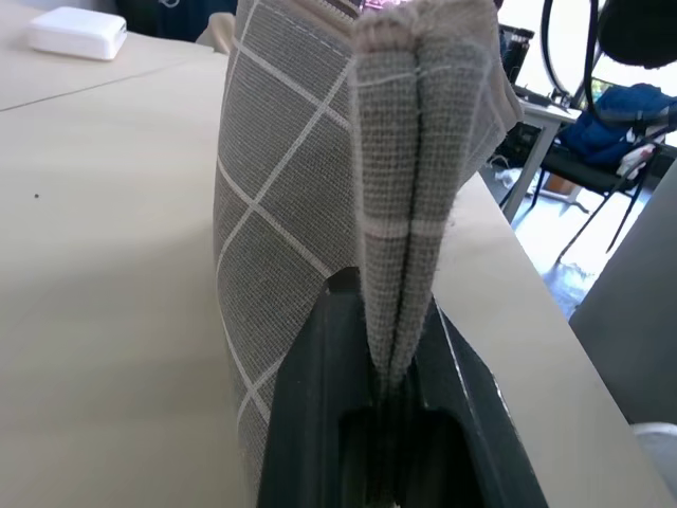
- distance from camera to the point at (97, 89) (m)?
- I'd estimate 0.405 metres.
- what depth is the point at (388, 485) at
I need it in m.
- The depth is 0.065 metres.
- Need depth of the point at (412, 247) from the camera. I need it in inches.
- Estimated at 2.4 inches.
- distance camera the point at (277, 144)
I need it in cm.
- Approximately 11.4 centimetres.
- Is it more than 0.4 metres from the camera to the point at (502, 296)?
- no
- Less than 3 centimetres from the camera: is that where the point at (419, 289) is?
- no
